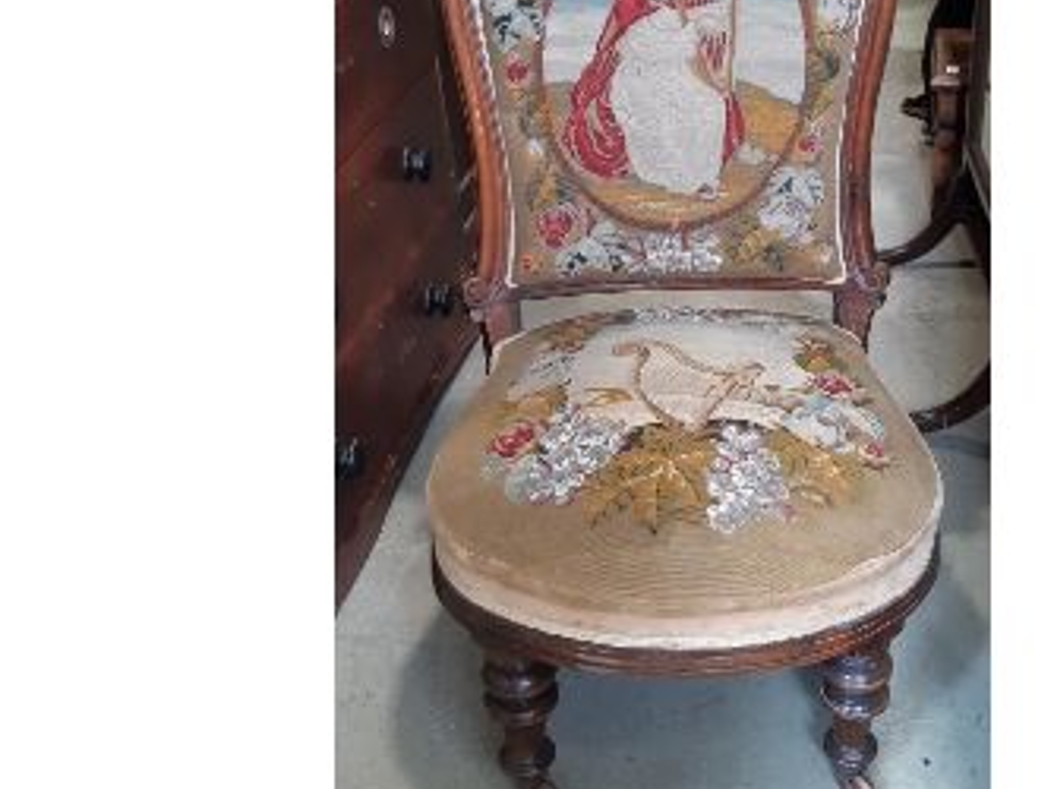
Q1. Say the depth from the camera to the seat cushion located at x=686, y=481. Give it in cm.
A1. 192.7 cm.

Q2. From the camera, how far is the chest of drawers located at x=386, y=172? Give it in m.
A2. 2.562 m.

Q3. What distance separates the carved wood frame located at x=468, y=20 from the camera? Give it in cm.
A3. 212.1 cm.

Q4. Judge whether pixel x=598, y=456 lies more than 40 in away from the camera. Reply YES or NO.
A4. YES.

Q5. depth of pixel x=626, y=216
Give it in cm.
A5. 220.8 cm.

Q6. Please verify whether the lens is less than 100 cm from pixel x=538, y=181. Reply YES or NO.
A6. NO.

